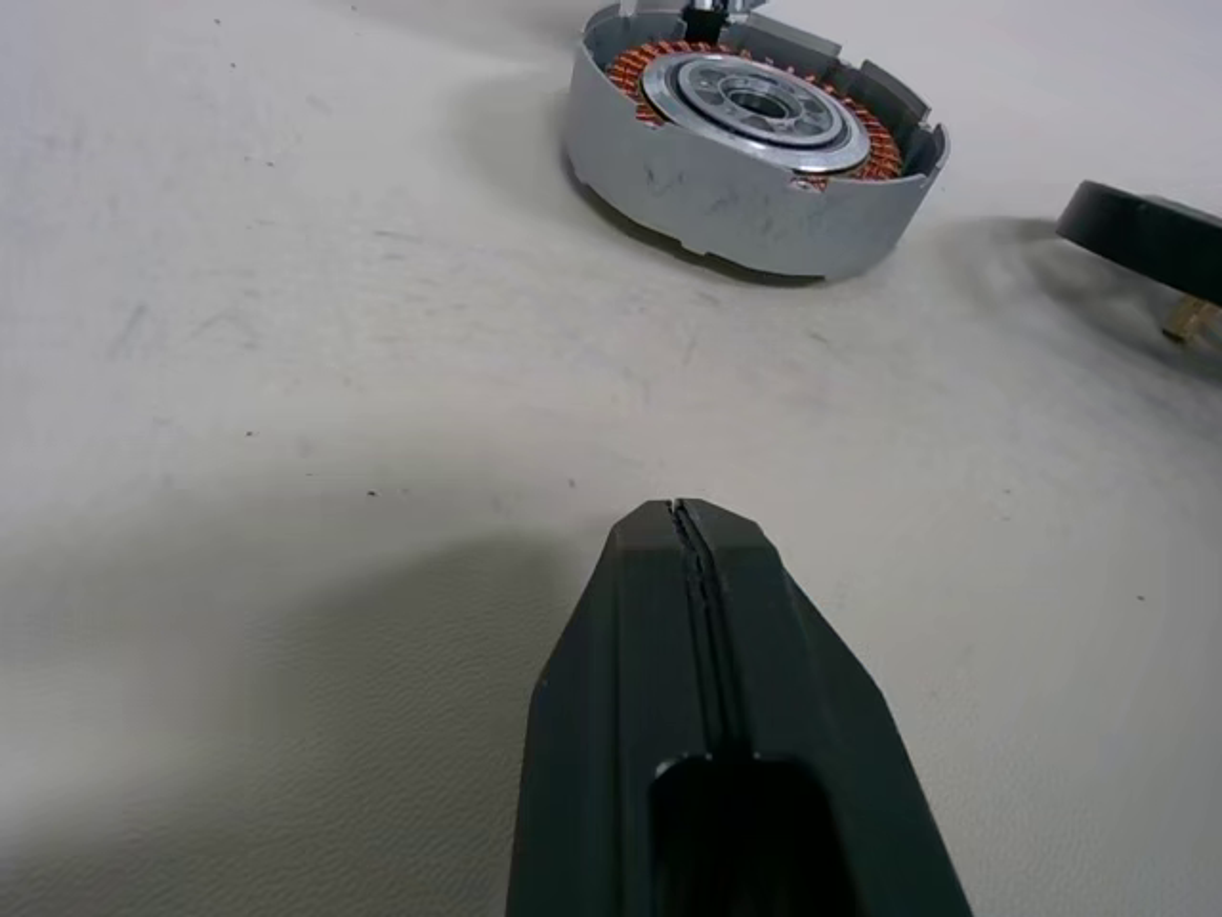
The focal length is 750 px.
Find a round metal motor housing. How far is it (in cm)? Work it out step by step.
Position in the image: (718, 176)
Edge pixels: (574, 71), (918, 209)
Size in the image = sqrt((918 - 574)**2 + (209 - 71)**2) = 371 px
True size ~ 8.6 cm
Depth = focal length * true size / size in the image = 750 * 8.6 / 371 = 17.4 cm
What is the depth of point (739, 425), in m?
0.14
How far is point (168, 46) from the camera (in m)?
0.19
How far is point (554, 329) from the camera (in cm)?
15.0
